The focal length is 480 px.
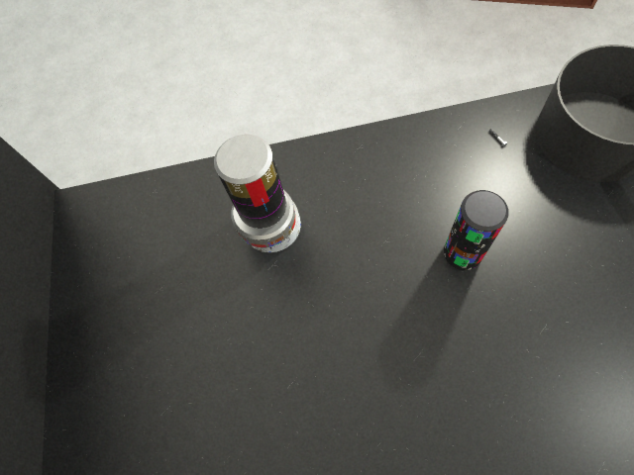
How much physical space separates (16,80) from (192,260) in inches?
62.19

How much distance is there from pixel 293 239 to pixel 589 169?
428 mm

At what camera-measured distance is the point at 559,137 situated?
667 millimetres

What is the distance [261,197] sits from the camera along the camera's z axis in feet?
1.809

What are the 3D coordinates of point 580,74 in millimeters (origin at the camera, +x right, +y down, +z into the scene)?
(394, -244, 714)

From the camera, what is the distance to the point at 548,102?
684 millimetres

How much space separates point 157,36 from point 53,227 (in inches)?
52.77

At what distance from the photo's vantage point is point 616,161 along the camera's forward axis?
640 millimetres

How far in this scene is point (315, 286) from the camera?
0.660 metres

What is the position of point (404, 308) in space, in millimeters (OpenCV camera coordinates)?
(117, 95, 637)

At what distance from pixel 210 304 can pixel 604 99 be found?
676mm

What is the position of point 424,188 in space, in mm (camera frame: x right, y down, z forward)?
(160, -73, 709)

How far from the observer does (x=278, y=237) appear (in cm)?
63.4

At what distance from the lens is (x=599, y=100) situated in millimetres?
742

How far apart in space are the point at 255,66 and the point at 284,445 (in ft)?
4.735

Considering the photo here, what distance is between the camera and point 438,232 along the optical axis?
0.678m

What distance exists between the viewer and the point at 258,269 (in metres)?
0.678

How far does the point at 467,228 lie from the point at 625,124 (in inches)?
14.87
